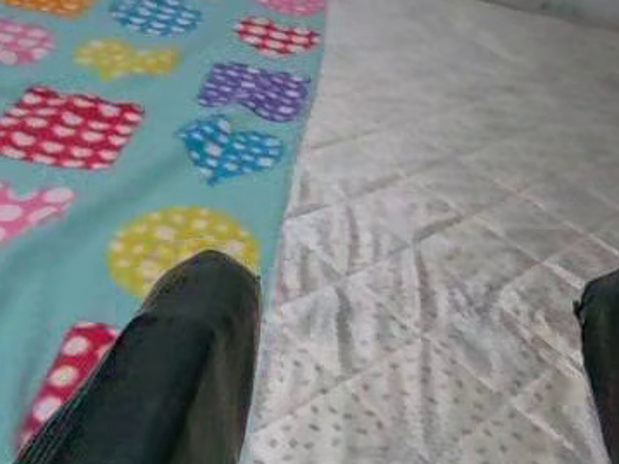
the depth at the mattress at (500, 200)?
Approximately 84.2 cm
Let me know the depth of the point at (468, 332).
Approximately 65.3 cm
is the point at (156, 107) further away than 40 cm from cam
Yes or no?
Yes
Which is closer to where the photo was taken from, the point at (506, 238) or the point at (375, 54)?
The point at (506, 238)
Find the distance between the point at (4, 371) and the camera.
Approximately 52.9 cm
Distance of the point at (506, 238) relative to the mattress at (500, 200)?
Approximately 7.6 cm
